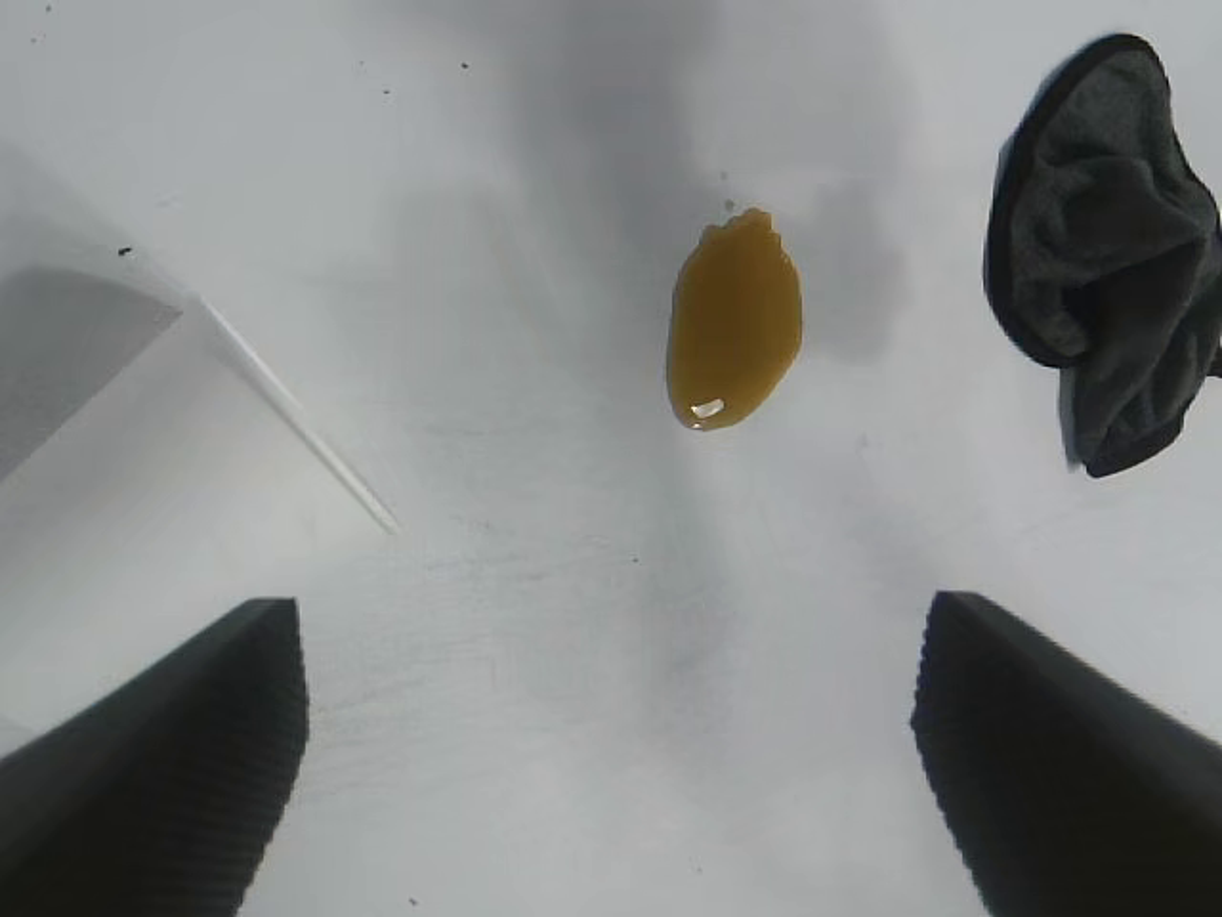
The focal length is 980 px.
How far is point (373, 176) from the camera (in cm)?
26.2
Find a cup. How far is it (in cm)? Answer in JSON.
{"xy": [86, 342], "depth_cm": 23.4}
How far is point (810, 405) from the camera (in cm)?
34.3
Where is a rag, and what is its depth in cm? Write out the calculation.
Pixel: (1112, 247)
Endpoints: (1039, 91), (1174, 438)
Size in pixels = √((1174 - 1039)² + (438 - 91)²) = 372 px
True size ≈ 14.9 cm
Depth = focal length × true size / size in pixels = 980 × 14.9 / 372 = 39.3 cm
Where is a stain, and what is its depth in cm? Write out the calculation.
Pixel: (734, 319)
Endpoints: (735, 216), (735, 425)
Size in pixels = 425 - 216 = 209 px
True size ≈ 6.8 cm
Depth = focal length × true size / size in pixels = 980 × 6.8 / 209 = 31.9 cm
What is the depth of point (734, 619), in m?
0.337
